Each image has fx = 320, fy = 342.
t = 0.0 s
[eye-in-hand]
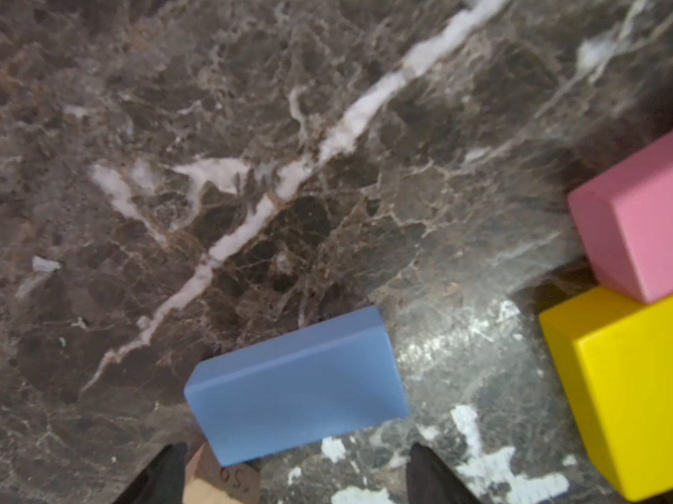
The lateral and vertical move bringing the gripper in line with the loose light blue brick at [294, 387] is 0.0 inches left and 0.8 inches up.
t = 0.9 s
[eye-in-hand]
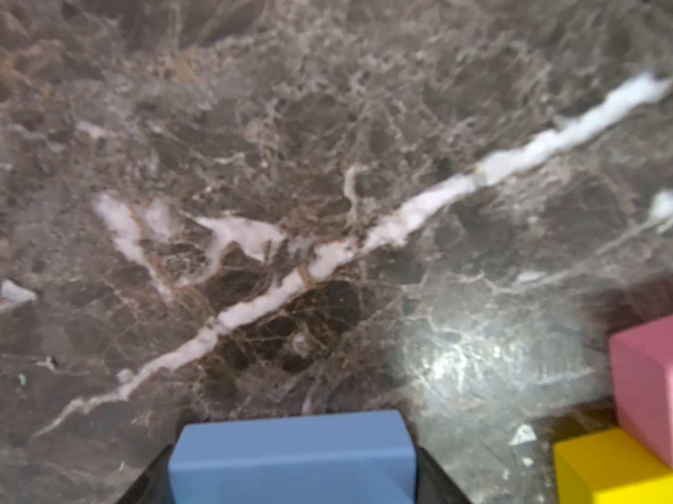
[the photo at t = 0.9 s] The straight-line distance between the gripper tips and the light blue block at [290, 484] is 0.7 inches.
